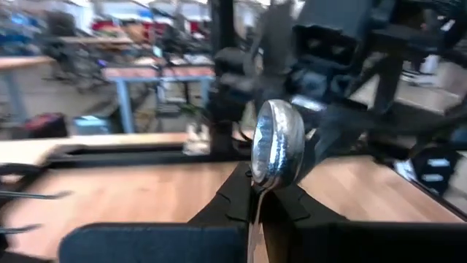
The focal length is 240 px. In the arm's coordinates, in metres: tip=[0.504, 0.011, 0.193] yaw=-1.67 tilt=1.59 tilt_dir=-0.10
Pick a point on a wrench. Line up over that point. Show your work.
Wrench: at (277, 146)
Spot straight below the gripper: below the image
Gap right in the image ~ 0.003 m
Gap up in the image ~ -0.032 m (as if seen from straight overhead; perspective puts the point's pixel above the landing spot)
Image right, in the arm's axes = (cos(yaw), sin(yaw)) = (cos(-1.67), sin(-1.67)) = (-0.099, -0.995)
Image up, in the arm's axes = (-sin(yaw), cos(yaw)) = (0.995, -0.099)
Move = gap right * image right + gap up * image up = 0.003 * (-0.099, -0.995) + (-0.032) * (0.995, -0.099) = (-0.032, 0.000) m
Goal = tip + move = (0.504, 0.011) + (-0.032, 0.000) = (0.472, 0.011) m
Length of the move = sqrt((-0.032)**2 + 0.000**2) = 0.032 m
Lined up before moving (within 0.02 m)? 0.032 >= 0.02, so no
